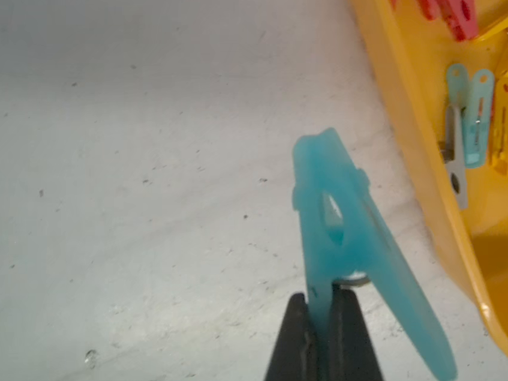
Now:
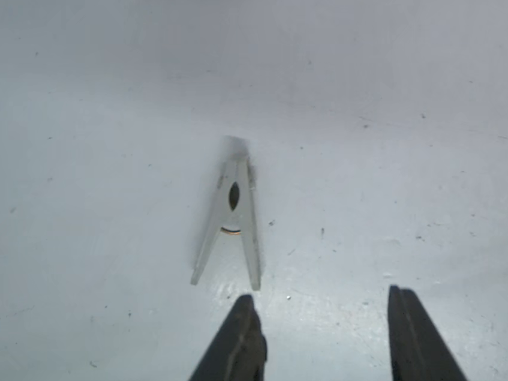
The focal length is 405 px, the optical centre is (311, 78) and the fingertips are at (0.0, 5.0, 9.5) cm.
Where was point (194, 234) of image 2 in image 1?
out of view
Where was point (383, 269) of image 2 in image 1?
[112, 218]
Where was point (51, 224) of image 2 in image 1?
out of view
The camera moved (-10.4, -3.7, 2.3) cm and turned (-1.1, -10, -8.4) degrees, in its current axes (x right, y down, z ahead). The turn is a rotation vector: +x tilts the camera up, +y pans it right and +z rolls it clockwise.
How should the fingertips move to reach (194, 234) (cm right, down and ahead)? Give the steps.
Same point in image 1: out of view, so can't triangulate
Depth by eye ≈ 18.4 cm
Right of the camera ≈ -5.4 cm
Down from the camera ≈ 6.7 cm
From the fingertips = (right, down, depth) - fingertips = (-5.4, 6.7, 18.4) - (0.0, 5.0, 9.5) = (-5.4, 1.7, 8.9) cm
Would closing now pinch that exact spot? no
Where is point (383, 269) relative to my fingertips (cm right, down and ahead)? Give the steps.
Same point in image 1: (112, 218)
Lens distortion: small
With the camera's turn undone = (112, 218) rotated by (1.1, 10, 8.4) degrees = (178, 177)
Disparity in x = 178 - 383 = -205 px
Pixels from centre = 178 - 311 = -133 px
Depth = (focal length · move right - pixels from centre · move ahead) / disparity = (405 · (-10.4) - (-133) · 2.3) / (-205) = (-4212 - (-305.9)) / (-205) = -3906.1 / (-205) = 19.1 cm
Right of the camera ≈ 3.4 cm
Down from the camera ≈ 8.4 cm
From the fingertips = (right, down, depth) - fingertips = (3.4, 8.4, 19.1) - (0.0, 5.0, 9.5) = (3.4, 3.4, 9.6) cm
Would closing now pinch that exact spot? no
